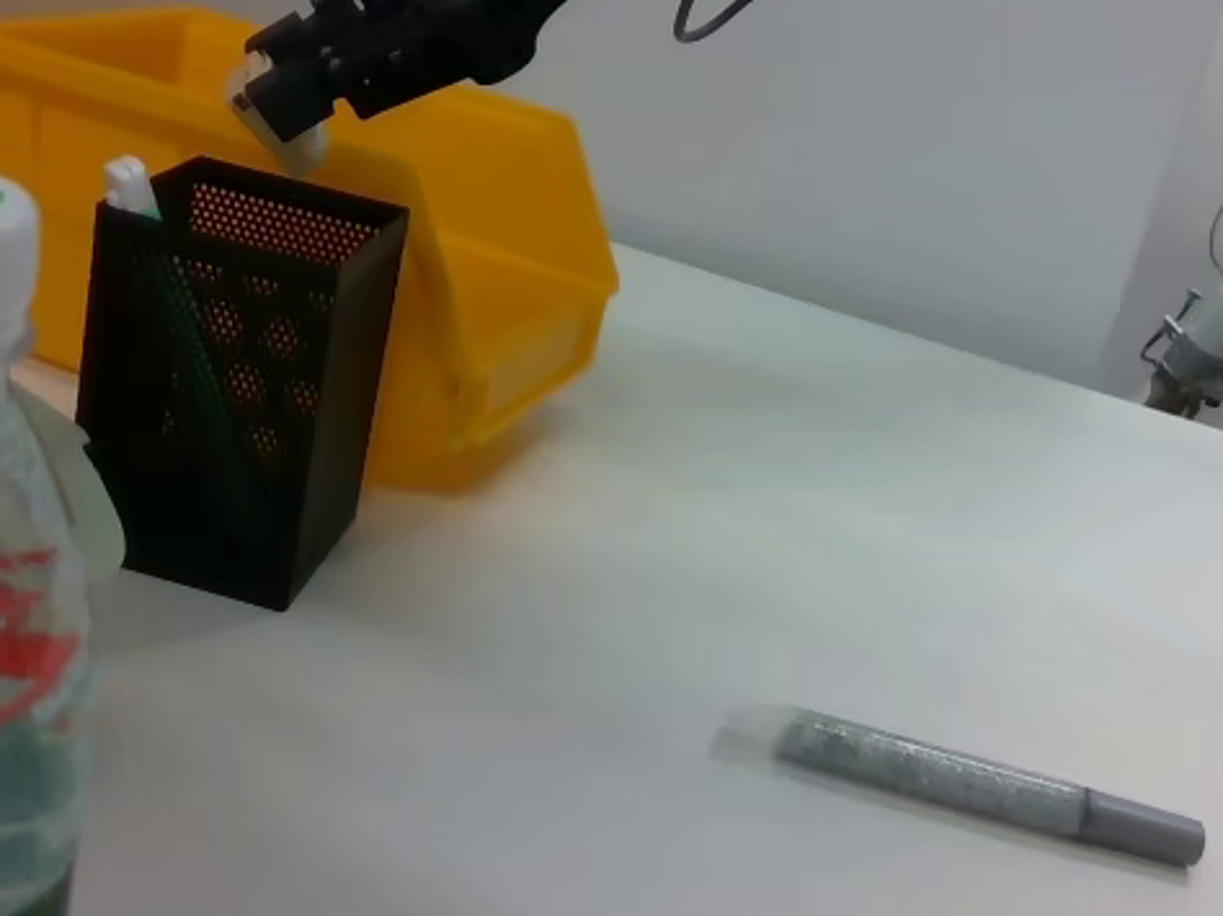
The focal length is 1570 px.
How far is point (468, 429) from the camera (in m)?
0.528
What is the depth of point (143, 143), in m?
0.541
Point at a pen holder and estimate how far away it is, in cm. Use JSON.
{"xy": [241, 308], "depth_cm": 43.4}
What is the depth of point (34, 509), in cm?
20.9
